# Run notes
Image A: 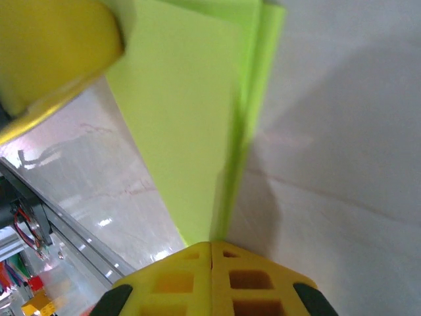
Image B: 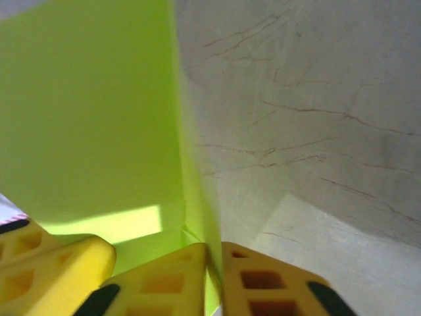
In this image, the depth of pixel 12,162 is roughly 3.2 in.
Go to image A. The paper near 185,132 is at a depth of 3.2 in.
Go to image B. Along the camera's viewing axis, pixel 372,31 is 2.6 in out.
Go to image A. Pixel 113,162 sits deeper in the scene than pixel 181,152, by 1.5 in.
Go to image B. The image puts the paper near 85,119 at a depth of 3.4 in.
